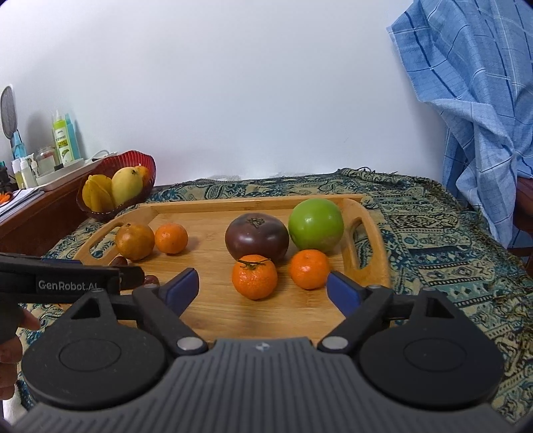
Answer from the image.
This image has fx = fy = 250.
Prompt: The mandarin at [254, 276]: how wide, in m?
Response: 0.040 metres

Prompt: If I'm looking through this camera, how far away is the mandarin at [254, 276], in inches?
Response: 7.9 inches

